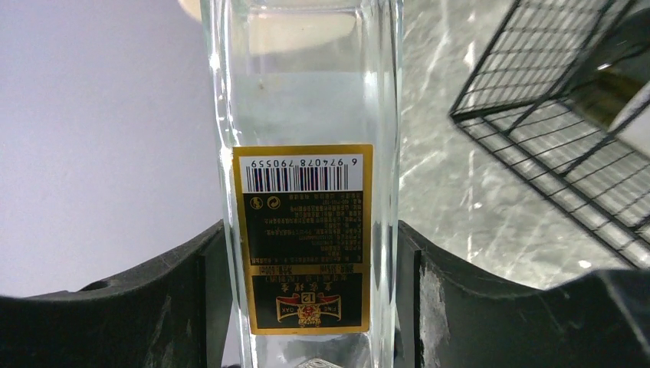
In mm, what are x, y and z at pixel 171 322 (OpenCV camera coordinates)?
(-37, 33, 77)

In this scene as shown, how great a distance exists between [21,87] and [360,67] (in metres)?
0.693

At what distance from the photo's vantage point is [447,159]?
400 millimetres

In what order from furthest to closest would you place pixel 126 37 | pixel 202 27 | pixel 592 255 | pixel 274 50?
pixel 202 27 > pixel 126 37 > pixel 592 255 > pixel 274 50

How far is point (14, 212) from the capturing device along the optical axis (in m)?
0.561

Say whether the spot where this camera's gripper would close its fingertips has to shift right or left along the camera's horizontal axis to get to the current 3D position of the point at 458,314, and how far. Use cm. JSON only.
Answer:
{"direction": "right", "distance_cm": 3.1}

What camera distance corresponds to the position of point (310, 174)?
108mm

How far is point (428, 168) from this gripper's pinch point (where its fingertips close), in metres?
0.310

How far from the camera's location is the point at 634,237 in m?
0.165

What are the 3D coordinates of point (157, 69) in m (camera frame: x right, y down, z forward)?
(-0.341, -0.222, 0.649)

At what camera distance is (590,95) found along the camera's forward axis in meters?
0.214

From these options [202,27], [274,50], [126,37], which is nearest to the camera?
[274,50]

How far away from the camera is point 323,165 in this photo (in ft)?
0.350

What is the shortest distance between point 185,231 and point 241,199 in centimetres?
67.8

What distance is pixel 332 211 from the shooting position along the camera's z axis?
0.366 ft

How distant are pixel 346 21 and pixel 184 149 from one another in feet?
2.188

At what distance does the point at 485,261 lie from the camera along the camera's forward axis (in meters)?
0.386

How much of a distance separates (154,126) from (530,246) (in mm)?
667

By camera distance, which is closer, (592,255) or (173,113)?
(592,255)

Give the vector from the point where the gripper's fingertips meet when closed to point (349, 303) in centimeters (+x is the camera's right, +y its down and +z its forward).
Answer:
(1.3, 2.6, -2.7)

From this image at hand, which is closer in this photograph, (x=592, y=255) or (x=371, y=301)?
(x=371, y=301)

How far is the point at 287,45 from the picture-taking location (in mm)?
105

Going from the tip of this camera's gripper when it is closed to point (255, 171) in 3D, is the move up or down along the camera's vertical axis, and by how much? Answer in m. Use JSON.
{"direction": "up", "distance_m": 0.022}

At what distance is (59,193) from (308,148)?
26.94 inches

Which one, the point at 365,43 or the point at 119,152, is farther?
the point at 119,152

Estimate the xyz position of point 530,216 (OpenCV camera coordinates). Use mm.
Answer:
(200, 34, 330)

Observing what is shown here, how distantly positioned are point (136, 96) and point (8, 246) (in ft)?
1.094
